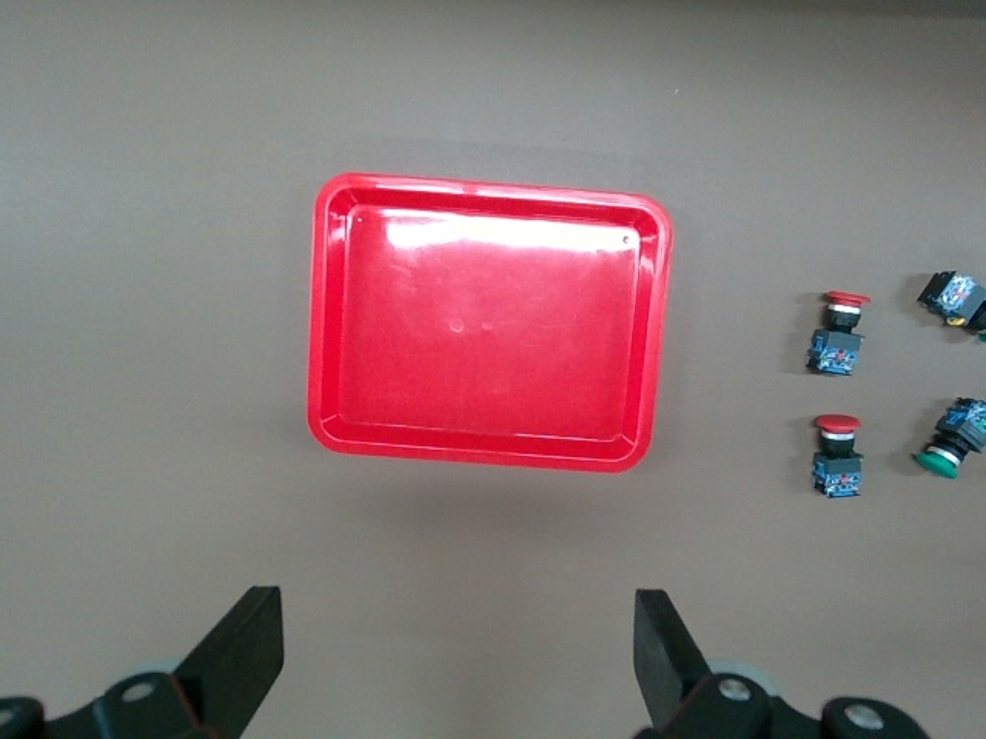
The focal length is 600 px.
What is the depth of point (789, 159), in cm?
57.1
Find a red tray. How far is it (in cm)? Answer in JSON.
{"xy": [487, 316], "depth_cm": 58.9}
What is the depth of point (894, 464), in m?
0.610
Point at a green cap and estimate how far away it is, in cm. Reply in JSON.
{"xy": [929, 461], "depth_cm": 58.9}
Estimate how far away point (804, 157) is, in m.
0.571
